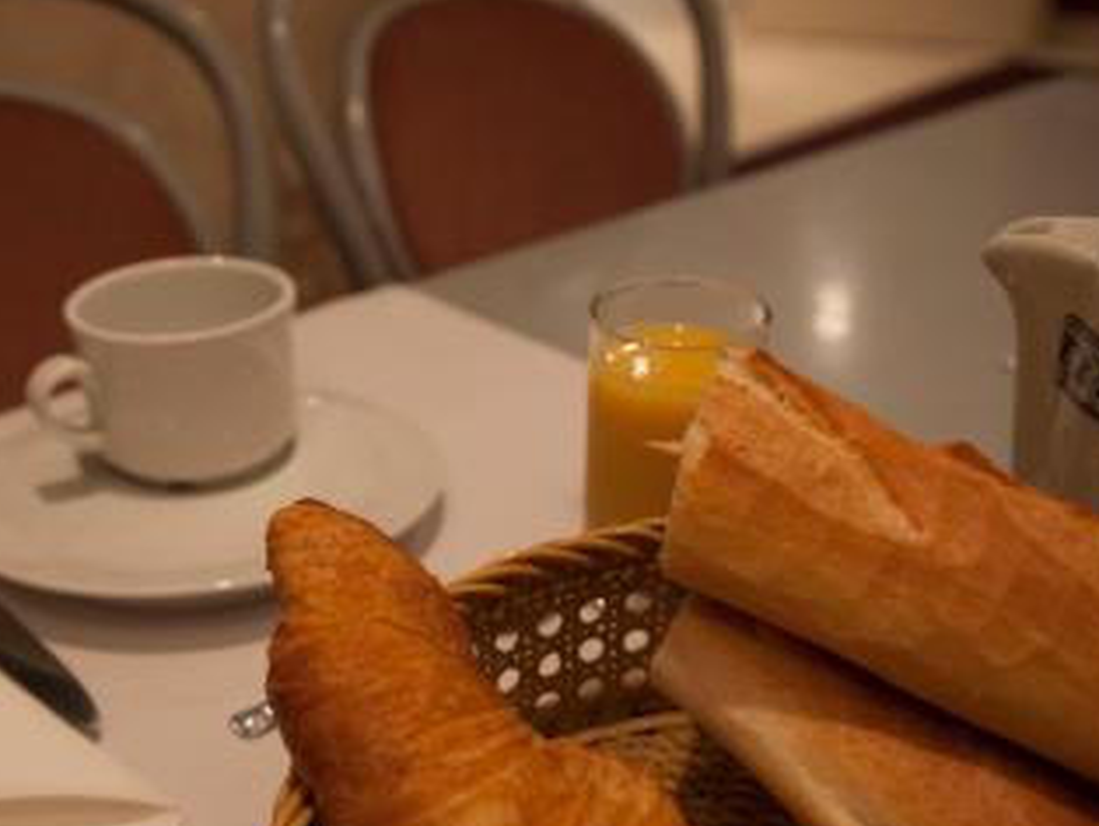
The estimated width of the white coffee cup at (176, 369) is 8.2 centimeters.
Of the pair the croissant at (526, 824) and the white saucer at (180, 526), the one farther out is the white saucer.
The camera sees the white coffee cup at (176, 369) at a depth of 52.7 centimeters.
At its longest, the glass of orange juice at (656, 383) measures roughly 8.1 centimeters.
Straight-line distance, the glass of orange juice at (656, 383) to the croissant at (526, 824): 20.5 centimeters.
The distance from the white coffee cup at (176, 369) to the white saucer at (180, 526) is 4.8 centimeters.
